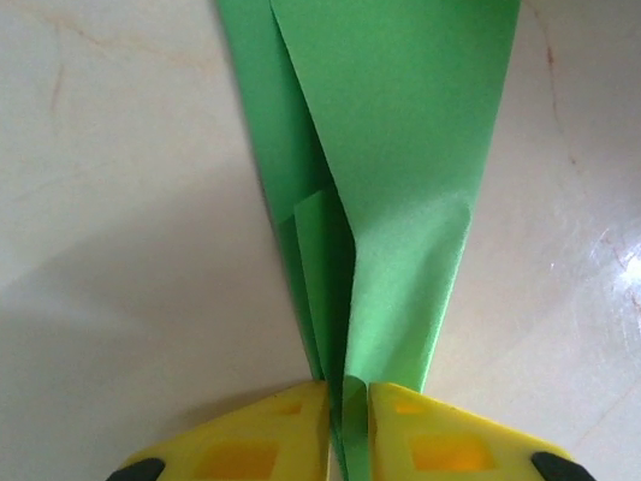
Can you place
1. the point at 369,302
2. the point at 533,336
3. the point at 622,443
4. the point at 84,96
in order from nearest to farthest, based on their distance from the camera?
1. the point at 84,96
2. the point at 369,302
3. the point at 533,336
4. the point at 622,443

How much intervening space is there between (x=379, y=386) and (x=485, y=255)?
0.04m

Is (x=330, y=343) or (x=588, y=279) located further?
(x=588, y=279)

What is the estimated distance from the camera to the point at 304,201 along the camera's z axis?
3.07 inches

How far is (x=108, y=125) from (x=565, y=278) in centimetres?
10.1

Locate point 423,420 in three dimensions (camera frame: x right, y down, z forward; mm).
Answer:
(16, 28, 74)

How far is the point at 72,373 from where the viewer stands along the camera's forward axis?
74mm

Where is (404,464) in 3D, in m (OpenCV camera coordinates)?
(0.011, 0.030, 0.062)

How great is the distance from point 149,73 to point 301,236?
0.109 feet

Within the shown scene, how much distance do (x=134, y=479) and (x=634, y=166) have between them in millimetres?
117

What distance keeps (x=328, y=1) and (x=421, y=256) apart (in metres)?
0.05

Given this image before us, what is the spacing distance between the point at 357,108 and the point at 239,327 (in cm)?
4.2

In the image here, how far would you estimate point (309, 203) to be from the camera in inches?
3.08

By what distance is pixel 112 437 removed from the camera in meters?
0.08

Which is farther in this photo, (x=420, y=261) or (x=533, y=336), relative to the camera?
(x=533, y=336)

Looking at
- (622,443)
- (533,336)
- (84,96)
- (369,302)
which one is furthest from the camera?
(622,443)

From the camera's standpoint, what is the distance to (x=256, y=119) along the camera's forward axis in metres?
0.07

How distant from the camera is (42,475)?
7.7 centimetres

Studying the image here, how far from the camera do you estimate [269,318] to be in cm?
8.3

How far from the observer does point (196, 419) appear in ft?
0.28

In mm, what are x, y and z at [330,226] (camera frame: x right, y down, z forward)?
(2, -2, 81)

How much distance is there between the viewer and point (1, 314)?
0.222 ft

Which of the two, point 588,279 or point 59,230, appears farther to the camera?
point 588,279
